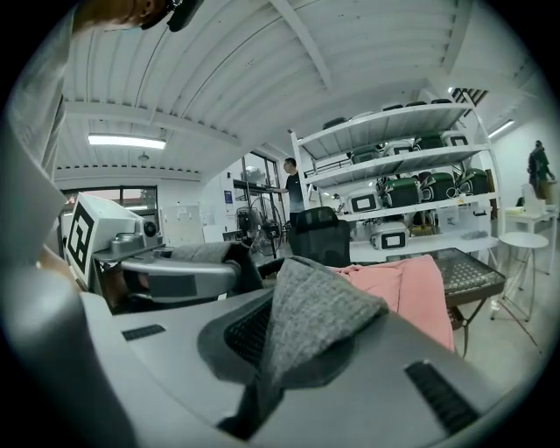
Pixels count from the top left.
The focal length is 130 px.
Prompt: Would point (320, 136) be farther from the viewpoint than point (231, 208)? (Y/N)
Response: N.

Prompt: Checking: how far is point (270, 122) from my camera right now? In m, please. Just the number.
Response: 2.05

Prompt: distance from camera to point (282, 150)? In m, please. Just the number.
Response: 6.90

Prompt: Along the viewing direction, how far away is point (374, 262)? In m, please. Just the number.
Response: 1.00

